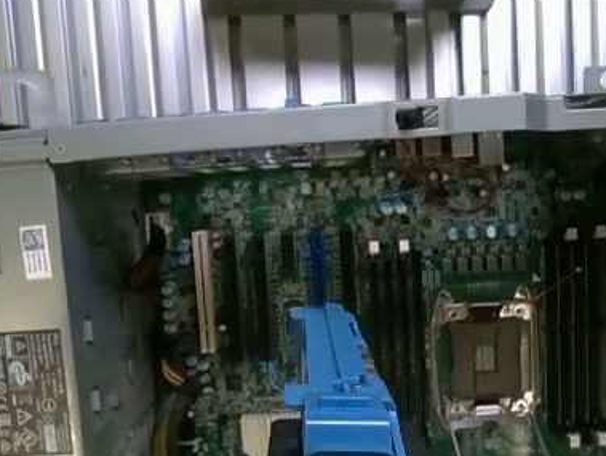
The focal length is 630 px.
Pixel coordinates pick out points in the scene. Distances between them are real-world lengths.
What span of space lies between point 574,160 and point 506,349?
14.3cm

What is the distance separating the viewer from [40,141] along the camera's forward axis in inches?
11.71

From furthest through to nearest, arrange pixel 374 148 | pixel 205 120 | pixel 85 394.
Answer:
pixel 374 148 → pixel 85 394 → pixel 205 120

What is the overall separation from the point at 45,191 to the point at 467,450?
1.131 ft

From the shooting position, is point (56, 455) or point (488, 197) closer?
point (56, 455)

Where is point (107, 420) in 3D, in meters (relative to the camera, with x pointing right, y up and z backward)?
(-0.109, -0.108, -0.345)

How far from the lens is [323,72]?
1.514 ft

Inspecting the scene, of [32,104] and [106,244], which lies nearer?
[32,104]

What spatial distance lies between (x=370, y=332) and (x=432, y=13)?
9.18 inches

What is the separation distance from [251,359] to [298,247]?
0.291ft

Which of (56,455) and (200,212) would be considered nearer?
(56,455)

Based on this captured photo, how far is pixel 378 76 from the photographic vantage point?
0.462m

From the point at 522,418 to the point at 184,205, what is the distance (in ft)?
0.946

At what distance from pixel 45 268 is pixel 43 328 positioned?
3.0 cm

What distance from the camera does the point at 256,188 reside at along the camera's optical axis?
1.476 ft

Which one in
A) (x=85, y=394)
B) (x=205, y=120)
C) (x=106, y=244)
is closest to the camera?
(x=205, y=120)

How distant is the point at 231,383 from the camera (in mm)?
456

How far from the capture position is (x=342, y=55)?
18.14 inches

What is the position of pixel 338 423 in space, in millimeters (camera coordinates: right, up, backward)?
(7, -37, -118)

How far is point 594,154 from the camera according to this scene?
1.472 feet

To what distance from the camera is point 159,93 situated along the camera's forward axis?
1.514 feet

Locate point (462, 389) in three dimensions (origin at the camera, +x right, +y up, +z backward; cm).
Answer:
(11.6, -11.8, -45.2)

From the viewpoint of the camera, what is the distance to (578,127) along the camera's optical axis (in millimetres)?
311
